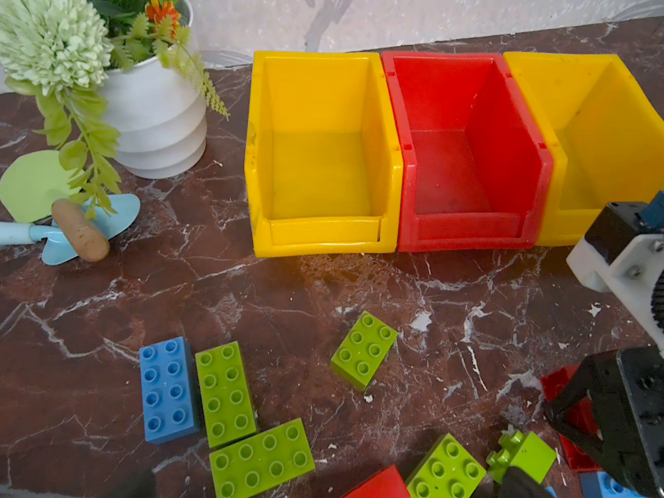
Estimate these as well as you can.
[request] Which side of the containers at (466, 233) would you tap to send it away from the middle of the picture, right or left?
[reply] left
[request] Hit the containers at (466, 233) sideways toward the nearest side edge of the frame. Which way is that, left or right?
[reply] right
